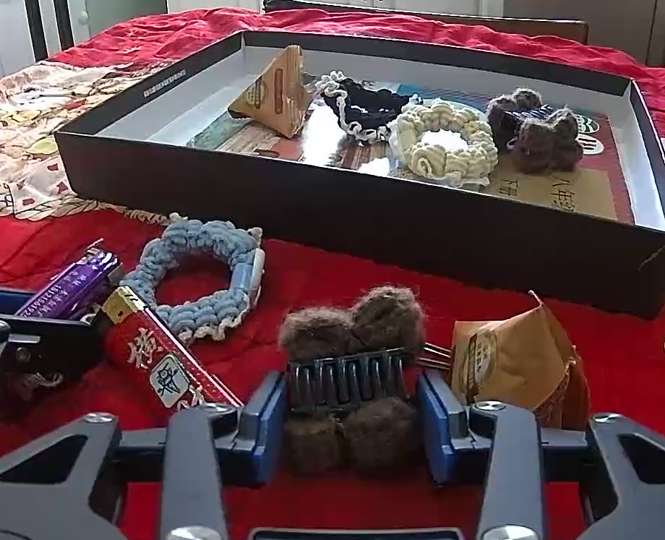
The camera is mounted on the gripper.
Prompt: Depth estimate for the spot at <487, 340>, please. Report lengths in centimetres. Round it. Reply in plain English.
Response: Depth: 14 centimeters.

Prompt: The spot at <594, 101> is how far from the camera, in centimetres? Round it. Reply in plain English.
Response: Roughly 34 centimeters.

Prompt: which is deeper the brown furry hair clip at <351, 369> or the spot at <62, 355>
Reply in plain English.
Response: The spot at <62, 355> is the farther one.

Prompt: depth from camera for the brown triangular packet at <510, 369>
Report lengths in centimetres. Round it. Reply in plain English.
Response: The depth is 14 centimeters.

Prompt: Tell me the distance from the viewpoint to the spot at <316, 501>. Report lengths in centimetres. Round it. Reply in plain English.
Response: Roughly 14 centimeters from the viewpoint.

Prompt: The spot at <175, 298> closer than the spot at <621, 24>? Return a boolean.
Response: true

Prompt: Give the depth of the spot at <37, 327> relative to the camera. Report lengths in centimetres. Round it. Reply in plain English.
Response: The spot at <37, 327> sits about 16 centimeters away.

